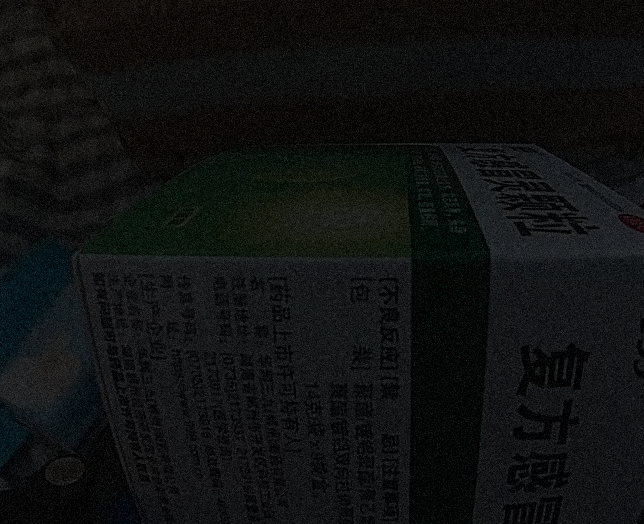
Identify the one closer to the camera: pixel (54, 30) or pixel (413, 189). Pixel (413, 189).
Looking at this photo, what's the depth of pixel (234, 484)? 3.0 inches.
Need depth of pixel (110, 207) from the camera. 10.8 inches.
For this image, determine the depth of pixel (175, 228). 3.1 inches.
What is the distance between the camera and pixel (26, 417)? 6.5 inches.
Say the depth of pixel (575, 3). 5.5 inches.
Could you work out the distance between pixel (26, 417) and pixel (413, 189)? 5.8 inches.
